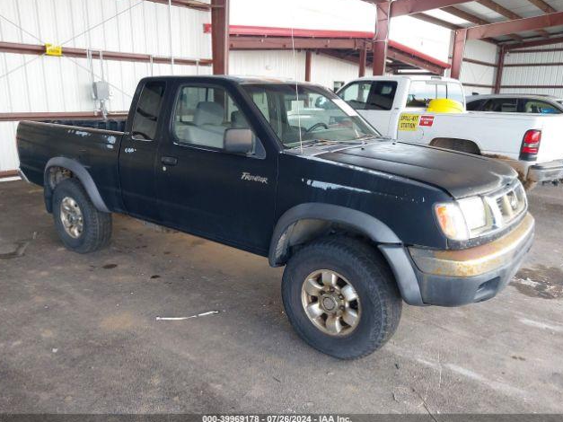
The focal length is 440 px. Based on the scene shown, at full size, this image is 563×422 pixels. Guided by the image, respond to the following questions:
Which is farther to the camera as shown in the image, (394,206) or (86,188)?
(86,188)

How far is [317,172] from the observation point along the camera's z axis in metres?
2.94

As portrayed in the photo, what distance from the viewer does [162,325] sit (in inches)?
135

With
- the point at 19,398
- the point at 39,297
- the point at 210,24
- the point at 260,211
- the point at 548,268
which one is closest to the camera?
the point at 19,398

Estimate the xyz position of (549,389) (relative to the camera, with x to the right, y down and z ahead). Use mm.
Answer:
(1670, 1109, 2775)

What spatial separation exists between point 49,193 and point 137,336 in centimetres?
255

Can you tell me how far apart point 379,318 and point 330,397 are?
553mm

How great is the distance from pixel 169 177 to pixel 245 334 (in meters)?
1.45

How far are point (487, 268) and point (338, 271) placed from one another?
0.87 m

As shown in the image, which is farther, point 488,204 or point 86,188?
point 86,188

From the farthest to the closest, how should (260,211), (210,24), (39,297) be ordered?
(210,24) → (39,297) → (260,211)

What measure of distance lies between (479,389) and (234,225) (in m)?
2.00

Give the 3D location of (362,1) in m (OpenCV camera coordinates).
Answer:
(2.74, -7.10, 15.05)

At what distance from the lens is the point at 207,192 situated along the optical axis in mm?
3529

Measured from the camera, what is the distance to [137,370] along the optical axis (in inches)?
113

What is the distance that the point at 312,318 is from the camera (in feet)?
10.1

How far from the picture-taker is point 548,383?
283 cm

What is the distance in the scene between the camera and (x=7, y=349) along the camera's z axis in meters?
3.07

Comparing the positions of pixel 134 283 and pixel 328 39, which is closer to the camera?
pixel 134 283

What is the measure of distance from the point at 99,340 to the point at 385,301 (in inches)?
80.6

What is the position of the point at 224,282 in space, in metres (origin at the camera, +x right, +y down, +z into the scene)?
(-0.54, 0.68, 4.25)

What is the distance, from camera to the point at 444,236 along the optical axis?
2.52 m

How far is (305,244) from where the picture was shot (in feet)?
10.4
